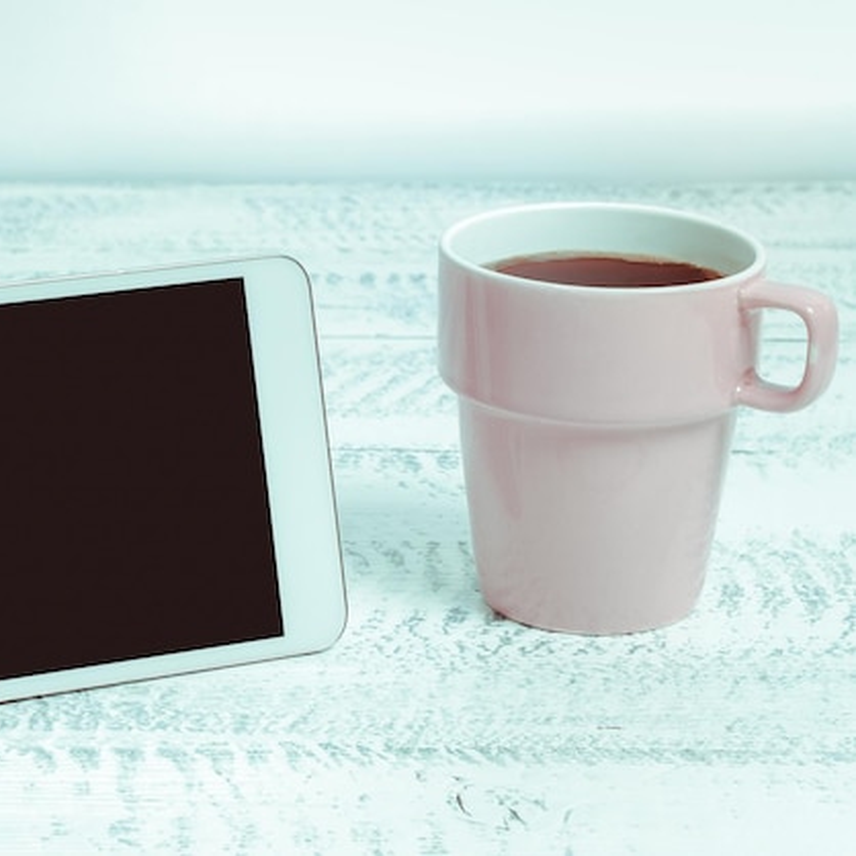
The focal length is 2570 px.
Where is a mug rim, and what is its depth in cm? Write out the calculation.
Position in the image: (607, 209)
Edges: (439, 242), (762, 254)
Apparent size = sqrt((762 - 439)**2 + (254 - 242)**2) = 323 px
Real size ~ 8.8 cm
Depth = focal length * real size / apparent size = 2570 * 8.8 / 323 = 70.0 cm
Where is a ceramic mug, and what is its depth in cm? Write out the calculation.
Position in the image: (607, 404)
Edges: (570, 629), (639, 207)
Apparent size = sqrt((639 - 570)**2 + (629 - 207)**2) = 428 px
Real size ~ 11.4 cm
Depth = focal length * real size / apparent size = 2570 * 11.4 / 428 = 68.5 cm
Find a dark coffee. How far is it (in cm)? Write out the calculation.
Position in the image: (605, 271)
Edges: (492, 267), (721, 275)
Apparent size = sqrt((721 - 492)**2 + (275 - 267)**2) = 229 px
Real size ~ 6.3 cm
Depth = focal length * real size / apparent size = 2570 * 6.3 / 229 = 70.7 cm
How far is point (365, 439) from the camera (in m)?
0.86
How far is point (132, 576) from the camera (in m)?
0.67
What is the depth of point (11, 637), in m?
0.67
